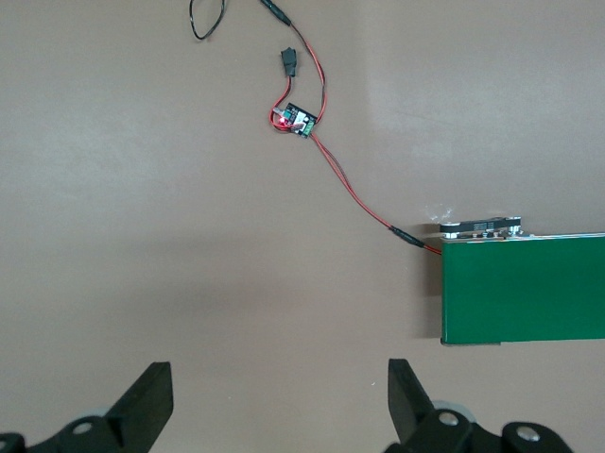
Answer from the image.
- How far ahead of your fingertips is the small circuit board at <295, 115>, counting only the way the gripper faces, in centimetres?
= 39.9
- Vertically, in the tool's frame, how far is it from the tool tip's line to the small circuit board at <295, 115>, in centimetres? Positive means up.
= 19.9
